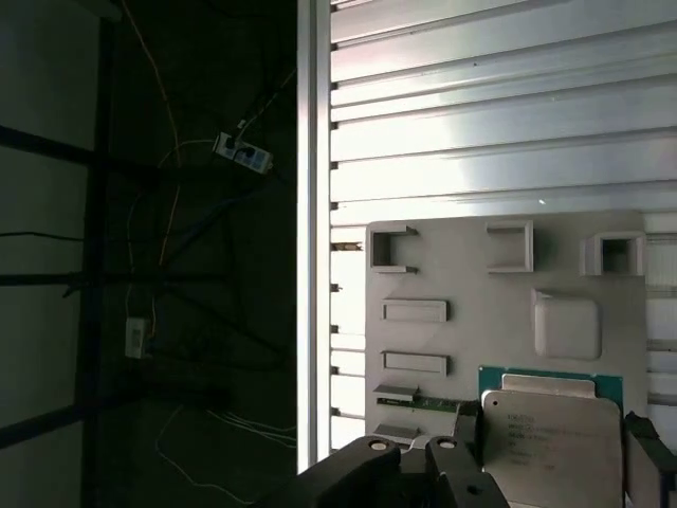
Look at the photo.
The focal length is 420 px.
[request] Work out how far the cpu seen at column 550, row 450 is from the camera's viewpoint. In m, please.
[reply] 0.140 metres.
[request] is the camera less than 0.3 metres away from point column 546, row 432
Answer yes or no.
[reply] Yes.
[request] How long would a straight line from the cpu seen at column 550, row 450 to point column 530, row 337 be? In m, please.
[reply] 0.201 metres.
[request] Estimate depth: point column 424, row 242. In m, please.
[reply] 0.359 metres.
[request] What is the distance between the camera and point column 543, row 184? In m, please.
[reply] 0.330 metres.
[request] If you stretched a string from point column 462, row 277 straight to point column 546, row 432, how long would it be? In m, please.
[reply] 0.211 metres.
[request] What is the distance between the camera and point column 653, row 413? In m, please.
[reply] 0.297 metres.
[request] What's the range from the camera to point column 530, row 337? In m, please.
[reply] 0.325 metres.
